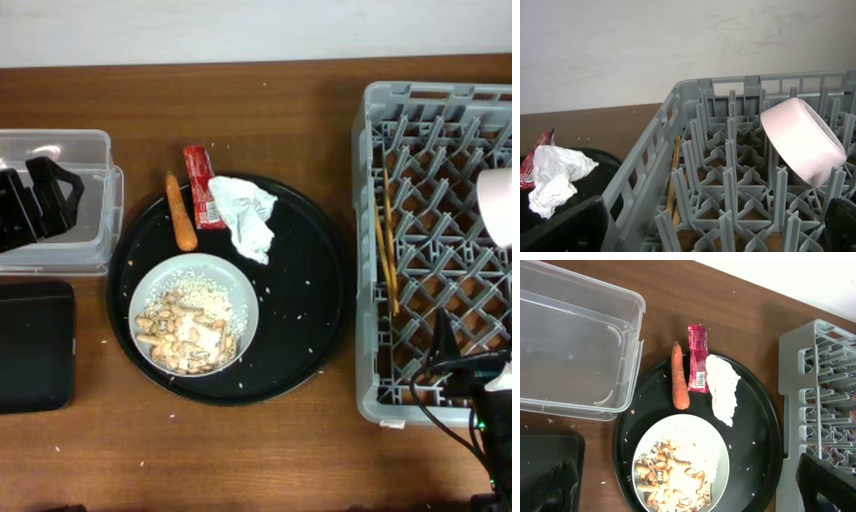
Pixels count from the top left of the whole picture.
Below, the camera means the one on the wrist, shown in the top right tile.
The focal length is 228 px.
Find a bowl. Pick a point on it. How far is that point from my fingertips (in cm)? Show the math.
Where the fingertips would meet: at (713, 208), depth ≈ 9.5 cm
Bowl: at (804, 142), depth ≈ 25.6 cm
Ahead = object depth − fingertip depth = 25.6 − 9.5 = 16.1 cm
Right of the fingertips ≈ 10.3 cm
Down from the fingertips ≈ -1.5 cm
Total distance = √(ahead² + right² + down²) = √(16.1² + 10.3² + (-1.5)²) = 19.2 cm
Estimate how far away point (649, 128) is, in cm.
30.9
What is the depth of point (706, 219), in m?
0.271
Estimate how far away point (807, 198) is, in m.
0.285
